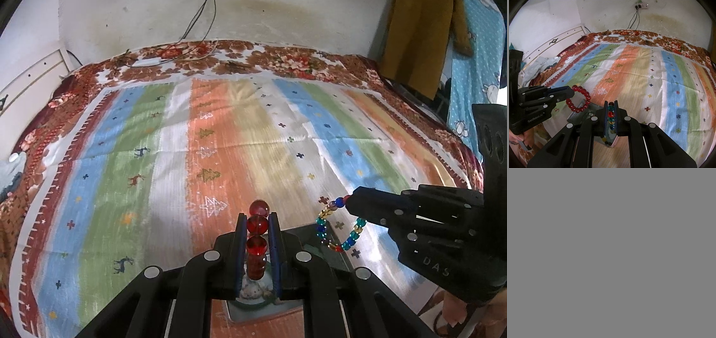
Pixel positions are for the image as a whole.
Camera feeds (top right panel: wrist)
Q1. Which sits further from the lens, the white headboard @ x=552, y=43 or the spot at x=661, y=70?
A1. the white headboard @ x=552, y=43

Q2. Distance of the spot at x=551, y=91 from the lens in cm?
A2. 11.6 centimeters

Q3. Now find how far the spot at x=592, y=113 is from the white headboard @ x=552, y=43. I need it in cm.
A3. 101.1 centimeters

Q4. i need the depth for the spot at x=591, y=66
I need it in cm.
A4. 47.7 centimeters

